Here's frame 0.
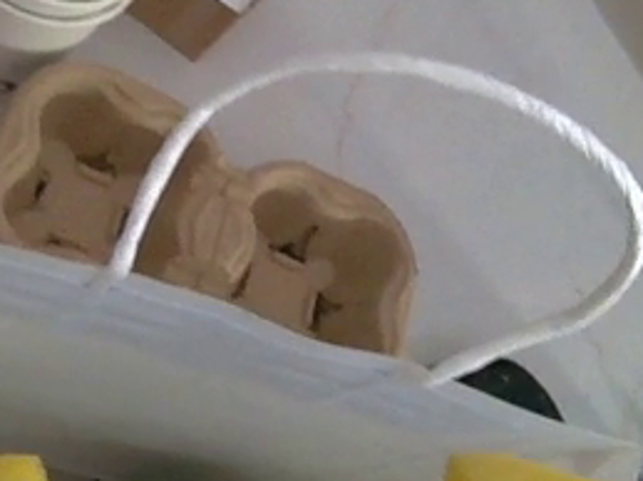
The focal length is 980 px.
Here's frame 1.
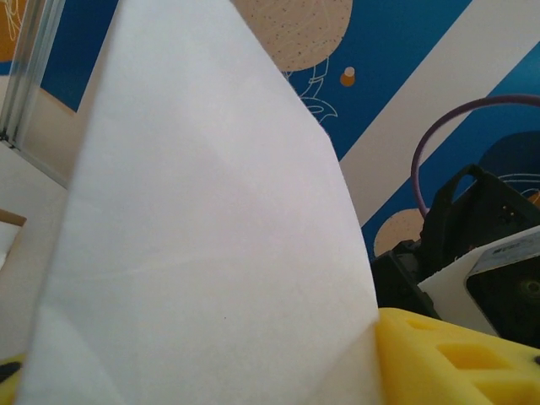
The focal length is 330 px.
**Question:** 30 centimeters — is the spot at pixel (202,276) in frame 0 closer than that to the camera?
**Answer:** No.

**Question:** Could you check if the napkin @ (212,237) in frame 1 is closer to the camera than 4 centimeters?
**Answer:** No.

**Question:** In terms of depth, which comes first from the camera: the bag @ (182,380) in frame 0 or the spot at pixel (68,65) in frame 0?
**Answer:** The bag @ (182,380) in frame 0.

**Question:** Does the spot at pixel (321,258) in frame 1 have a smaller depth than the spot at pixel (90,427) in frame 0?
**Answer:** Yes.

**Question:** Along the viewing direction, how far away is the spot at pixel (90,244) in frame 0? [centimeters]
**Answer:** 45 centimeters.

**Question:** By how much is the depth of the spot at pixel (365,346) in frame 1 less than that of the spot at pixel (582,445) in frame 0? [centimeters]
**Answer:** 18 centimeters.

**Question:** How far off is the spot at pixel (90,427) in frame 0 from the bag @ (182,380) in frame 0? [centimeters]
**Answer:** 7 centimeters.

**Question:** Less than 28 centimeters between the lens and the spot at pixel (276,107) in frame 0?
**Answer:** No.

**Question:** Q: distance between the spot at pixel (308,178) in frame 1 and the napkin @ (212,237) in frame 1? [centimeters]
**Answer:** 3 centimeters.

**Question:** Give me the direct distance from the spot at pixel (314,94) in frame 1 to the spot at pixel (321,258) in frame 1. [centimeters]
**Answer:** 57 centimeters.

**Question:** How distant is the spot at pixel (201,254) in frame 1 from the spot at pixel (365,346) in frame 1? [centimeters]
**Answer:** 5 centimeters.

